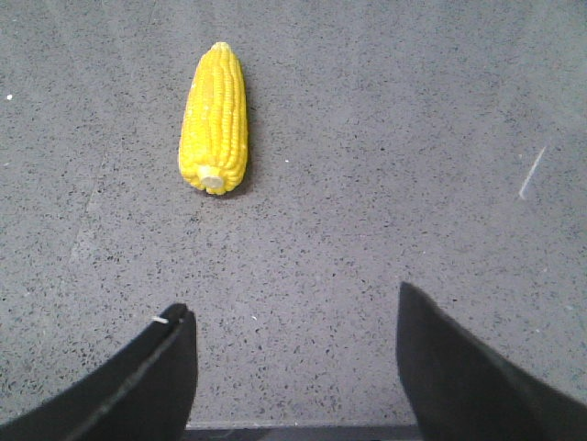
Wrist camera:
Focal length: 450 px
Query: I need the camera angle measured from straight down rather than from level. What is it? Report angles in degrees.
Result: about 36 deg
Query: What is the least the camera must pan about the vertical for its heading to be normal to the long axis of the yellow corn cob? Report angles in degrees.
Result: about 87 deg
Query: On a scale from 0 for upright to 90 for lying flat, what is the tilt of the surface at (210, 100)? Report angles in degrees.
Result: about 84 deg
